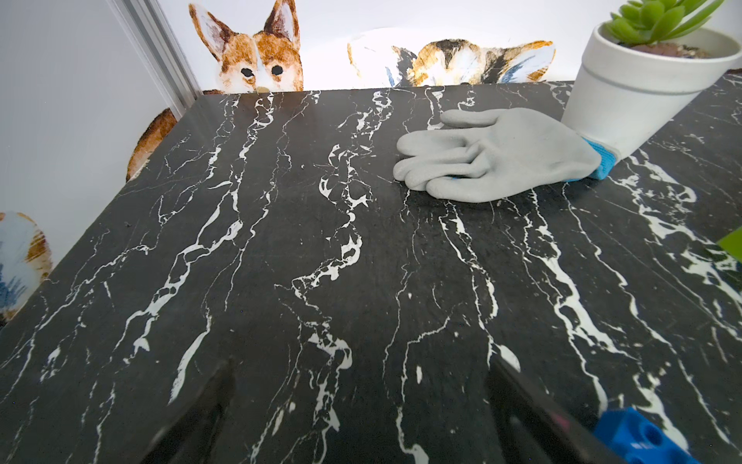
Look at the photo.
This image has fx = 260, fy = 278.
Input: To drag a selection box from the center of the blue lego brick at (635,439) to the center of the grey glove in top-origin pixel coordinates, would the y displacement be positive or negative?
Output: negative
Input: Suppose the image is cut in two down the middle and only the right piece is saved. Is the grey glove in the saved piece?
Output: yes
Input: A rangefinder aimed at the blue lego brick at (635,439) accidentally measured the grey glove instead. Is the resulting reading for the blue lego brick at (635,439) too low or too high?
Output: too high
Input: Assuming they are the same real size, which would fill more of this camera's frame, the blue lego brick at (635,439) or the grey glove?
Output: the blue lego brick
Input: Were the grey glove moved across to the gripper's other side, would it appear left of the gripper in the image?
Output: yes
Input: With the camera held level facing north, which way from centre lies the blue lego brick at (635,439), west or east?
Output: east
